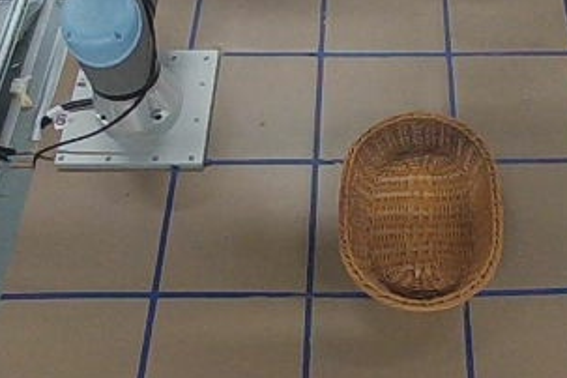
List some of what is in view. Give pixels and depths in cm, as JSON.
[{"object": "woven wicker basket", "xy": [421, 218], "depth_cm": 110.6}]
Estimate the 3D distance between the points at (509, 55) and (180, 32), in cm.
63.0
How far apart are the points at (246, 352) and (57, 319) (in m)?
0.297
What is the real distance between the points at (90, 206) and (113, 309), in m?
0.193
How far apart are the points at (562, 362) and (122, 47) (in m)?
0.799
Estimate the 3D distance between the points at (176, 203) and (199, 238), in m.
0.080
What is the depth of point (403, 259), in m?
1.073
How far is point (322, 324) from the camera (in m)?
1.039
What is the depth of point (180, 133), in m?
1.196
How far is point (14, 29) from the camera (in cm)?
223.0
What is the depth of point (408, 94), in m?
1.256
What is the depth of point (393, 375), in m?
1.003
